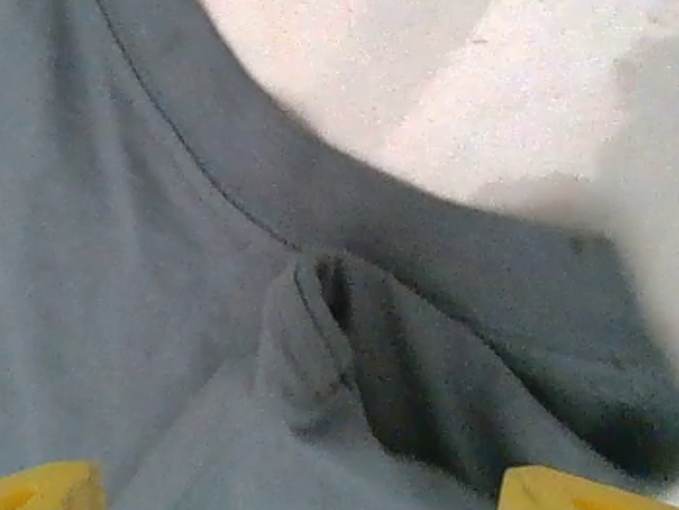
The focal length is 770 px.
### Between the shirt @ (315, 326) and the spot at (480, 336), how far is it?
4.1 centimeters

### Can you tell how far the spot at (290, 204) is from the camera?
18.7 centimeters

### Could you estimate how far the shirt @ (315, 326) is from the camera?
15.3 centimeters

